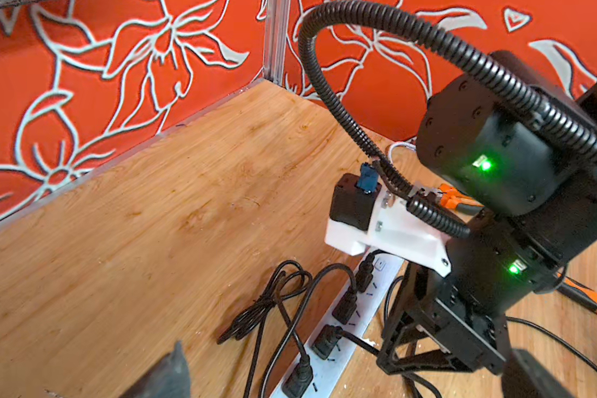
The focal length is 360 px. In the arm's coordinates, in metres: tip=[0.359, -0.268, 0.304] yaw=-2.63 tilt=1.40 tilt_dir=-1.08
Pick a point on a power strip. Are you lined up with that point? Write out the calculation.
Power strip: at (328, 368)
Where the gripper would land if it went straight down: below the image
Offset right in the image ≈ 0.031 m
Offset up in the image ≈ 0.131 m
Image right, in the arm's axes = (cos(yaw), sin(yaw)) = (cos(-2.63), sin(-2.63)) = (-0.872, -0.490)
Image up, in the arm's axes = (-sin(yaw), cos(yaw)) = (0.490, -0.872)
Move = offset right × image right + offset up × image up = 0.031 × (-0.872, -0.490) + 0.131 × (0.490, -0.872) = (0.037, -0.129) m
New position = tip + move = (0.359, -0.268) + (0.037, -0.129) = (0.396, -0.397) m
Length of the move = √(0.037² + (-0.129)²) = 0.134 m
Lined up (within 0.02 m)? 0.134 ≥ 0.02, so no
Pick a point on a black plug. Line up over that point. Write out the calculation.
Black plug: at (342, 312)
Where the gripper would land if it went straight down: below the image
Offset right in the image ≈ 0.044 m
Offset up in the image ≈ 0.187 m
Image right, in the arm's axes = (cos(yaw), sin(yaw)) = (cos(-2.63), sin(-2.63)) = (-0.872, -0.490)
Image up, in the arm's axes = (-sin(yaw), cos(yaw)) = (0.490, -0.872)
Move = offset right × image right + offset up × image up = 0.044 × (-0.872, -0.490) + 0.187 × (0.490, -0.872) = (0.053, -0.185) m
New position = tip + move = (0.359, -0.268) + (0.053, -0.185) = (0.412, -0.453) m
Length of the move = √(0.053² + (-0.185)²) = 0.192 m
Lined up before moving (within 0.02 m)? 0.192 ≥ 0.02, so no
